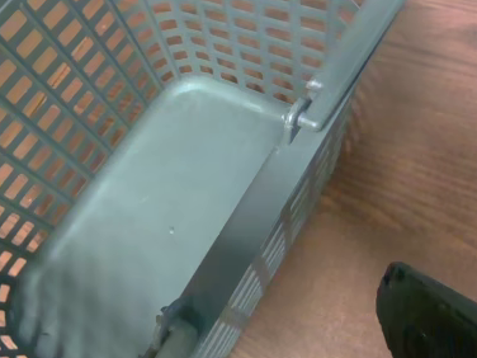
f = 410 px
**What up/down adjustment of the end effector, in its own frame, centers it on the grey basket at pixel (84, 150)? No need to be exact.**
6 in down.

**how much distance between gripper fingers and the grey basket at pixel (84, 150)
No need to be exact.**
15 in.

